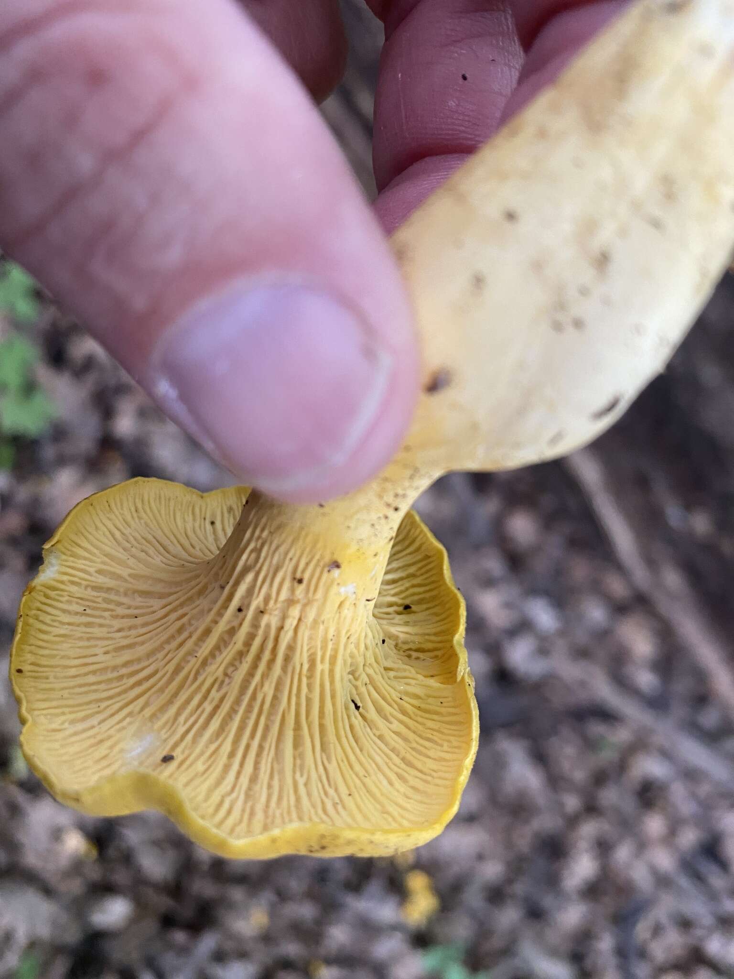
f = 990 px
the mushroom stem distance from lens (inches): 3.3
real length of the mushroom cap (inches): 1.7
